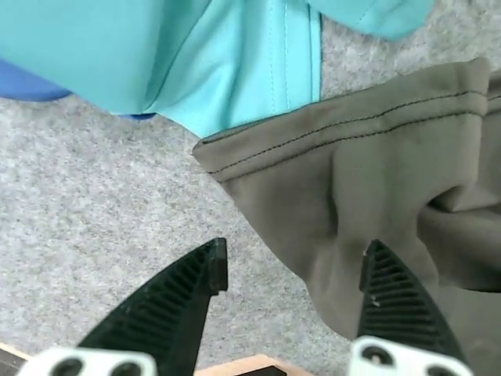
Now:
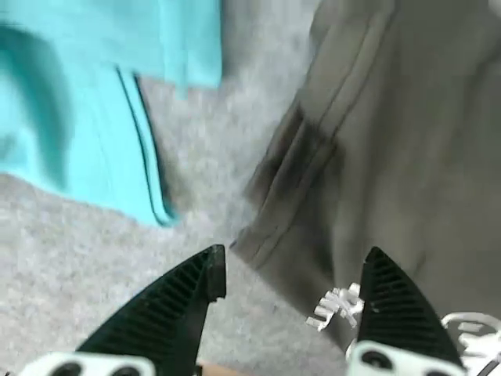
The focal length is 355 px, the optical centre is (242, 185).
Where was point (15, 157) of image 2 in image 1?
[200, 96]
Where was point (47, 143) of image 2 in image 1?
[232, 85]
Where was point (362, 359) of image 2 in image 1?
on the gripper
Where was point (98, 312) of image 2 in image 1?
hidden
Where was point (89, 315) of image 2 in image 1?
hidden
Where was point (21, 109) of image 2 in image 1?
[230, 43]
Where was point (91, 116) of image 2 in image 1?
[276, 62]
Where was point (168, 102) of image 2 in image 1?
[344, 55]
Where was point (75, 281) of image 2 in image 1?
hidden
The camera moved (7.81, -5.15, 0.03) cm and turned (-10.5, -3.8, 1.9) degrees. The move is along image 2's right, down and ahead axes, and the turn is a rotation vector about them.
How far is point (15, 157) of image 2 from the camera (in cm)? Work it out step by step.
In image 1: (200, 96)
Lens distortion: small
Without the rotation = (200, 96) rotated by (10.5, 3.8, -1.9) degrees = (218, 25)
Shift in x = 218 - 15 = 203 px
Pixels from centre = 218 - 242 = -24 px
Depth = (focal length × move right - pixels from centre × move ahead) / shift = (355 × 7.81 - (-24) × 0.03) / 203 = (2772.55 - (-0.72)) / 203 = 2773.27 / 203 = 13.7 cm
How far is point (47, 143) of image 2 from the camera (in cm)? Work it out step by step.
In image 1: (232, 85)
Lens distortion: small
Without the rotation = (232, 85) rotated by (10.5, 3.8, -1.9) degrees = (251, 10)
Shift in x = 251 - 47 = 204 px
Pixels from centre = 251 - 242 = 9 px
Depth = (focal length × move right - pixels from centre × move ahead) / shift = (355 × 7.81 - 9 × 0.03) / 204 = (2772.55 - 0.27) / 204 = 2772.28 / 204 = 13.6 cm
